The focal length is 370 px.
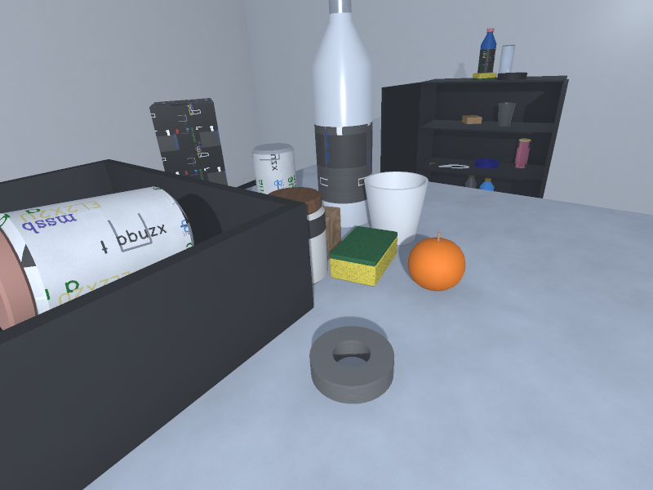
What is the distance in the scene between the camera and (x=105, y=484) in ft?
0.789

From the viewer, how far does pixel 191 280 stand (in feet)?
0.877

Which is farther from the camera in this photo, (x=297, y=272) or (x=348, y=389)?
(x=297, y=272)

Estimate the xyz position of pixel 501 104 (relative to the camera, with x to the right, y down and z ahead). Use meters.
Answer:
(0.796, -0.640, 1.688)

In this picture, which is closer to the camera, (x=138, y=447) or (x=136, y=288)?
(x=136, y=288)

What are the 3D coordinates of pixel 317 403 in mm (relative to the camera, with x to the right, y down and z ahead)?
(-7, 123, 290)

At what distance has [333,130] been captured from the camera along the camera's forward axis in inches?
20.82

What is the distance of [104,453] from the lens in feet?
0.801

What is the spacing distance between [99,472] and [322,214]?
0.950ft

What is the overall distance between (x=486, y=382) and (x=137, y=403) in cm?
26.3

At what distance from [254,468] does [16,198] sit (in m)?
0.478

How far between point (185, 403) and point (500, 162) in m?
2.005

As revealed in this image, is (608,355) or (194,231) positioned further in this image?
(194,231)

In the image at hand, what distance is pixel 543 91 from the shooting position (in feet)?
5.622

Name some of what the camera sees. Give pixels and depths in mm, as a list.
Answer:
- cup [396,202]: 488 mm
- bottle [343,116]: 518 mm
- sponge [363,256]: 432 mm

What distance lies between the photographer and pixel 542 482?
0.228 metres

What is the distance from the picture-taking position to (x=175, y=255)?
0.265m

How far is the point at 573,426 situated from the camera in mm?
261
